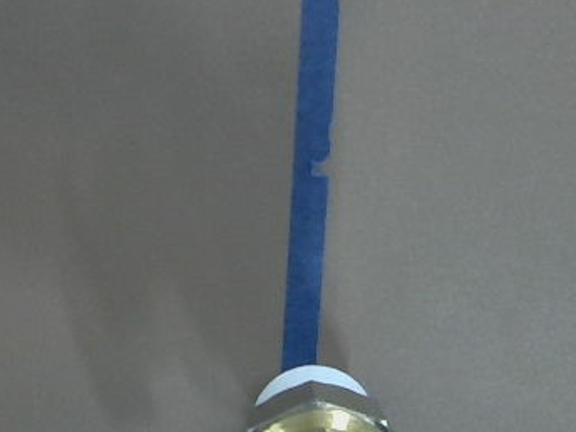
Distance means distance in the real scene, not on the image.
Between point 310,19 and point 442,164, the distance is 2.1 inches.
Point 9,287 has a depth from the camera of 8.6 inches.
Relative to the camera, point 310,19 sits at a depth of 7.9 inches.
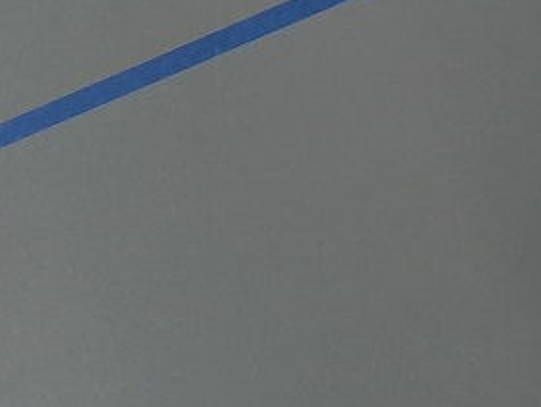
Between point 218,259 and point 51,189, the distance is 3.2 inches.
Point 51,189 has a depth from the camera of 15.8 inches.
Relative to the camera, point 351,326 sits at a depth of 15.3 inches.
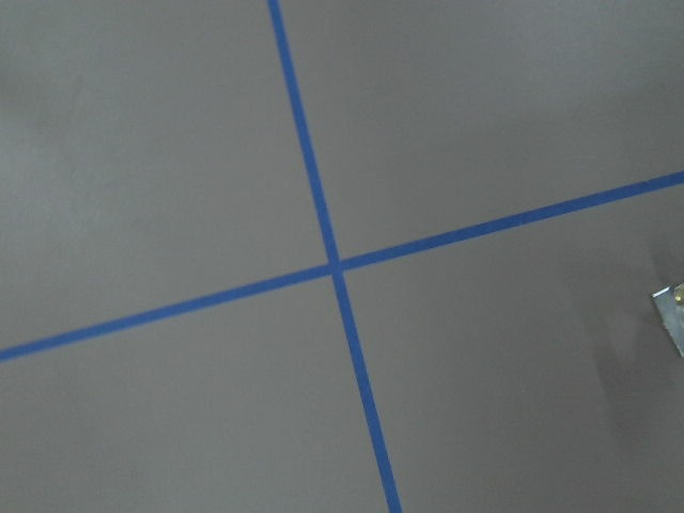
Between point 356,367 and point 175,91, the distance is 11.4 inches.
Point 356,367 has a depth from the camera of 16.2 inches.
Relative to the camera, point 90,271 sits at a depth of 17.1 inches.
